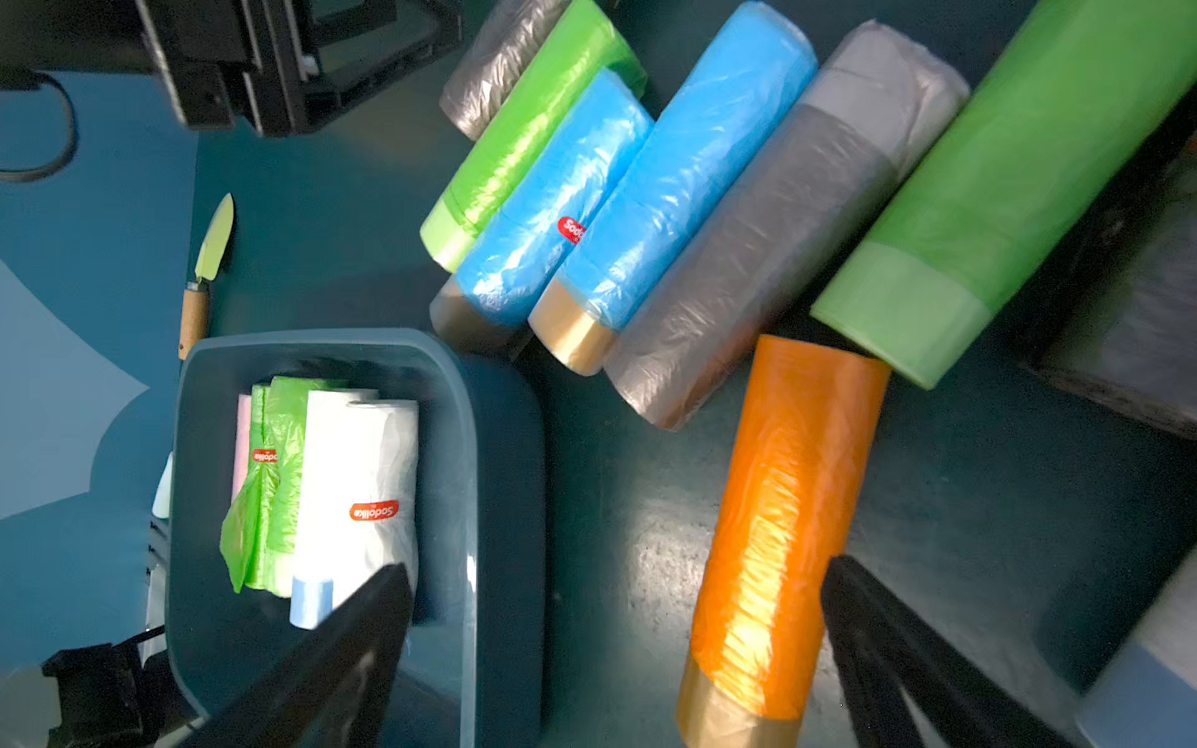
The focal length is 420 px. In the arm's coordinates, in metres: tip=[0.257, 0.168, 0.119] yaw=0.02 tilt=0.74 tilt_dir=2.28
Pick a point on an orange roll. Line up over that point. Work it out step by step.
Orange roll: pixel (783, 518)
Where the gripper would land: (714, 514)
Offset right in the image: about 0.026 m
Offset up in the image: about 0.004 m
Image right, in the arm's axes = (cos(yaw), sin(yaw)) = (cos(0.02), sin(0.02)) = (1.000, 0.020)
Image up, in the arm's axes = (-sin(yaw), cos(yaw)) = (-0.020, 1.000)
Move = offset right * image right + offset up * image up = 0.026 * (1.000, 0.020) + 0.004 * (-0.020, 1.000) = (0.026, 0.005) m
New position = tip + move = (0.257, 0.168) + (0.026, 0.005) = (0.283, 0.173) m
Length of the move = sqrt(0.026^2 + 0.005^2) = 0.026 m
Lined up before the move (within 0.02 m)? 0.026 >= 0.02, so no
